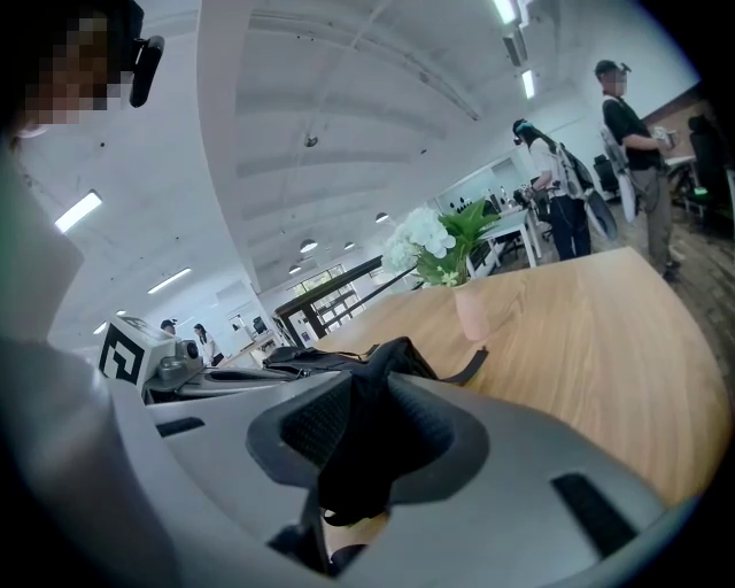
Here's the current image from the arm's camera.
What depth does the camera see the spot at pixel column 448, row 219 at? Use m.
Around 0.287 m

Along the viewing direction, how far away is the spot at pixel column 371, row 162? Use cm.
Around 406.6 cm

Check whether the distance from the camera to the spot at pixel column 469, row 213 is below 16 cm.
No

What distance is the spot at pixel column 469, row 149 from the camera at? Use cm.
Around 368.4 cm

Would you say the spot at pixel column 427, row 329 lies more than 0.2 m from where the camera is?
Yes

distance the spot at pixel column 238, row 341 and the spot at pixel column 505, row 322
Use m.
Around 2.680 m

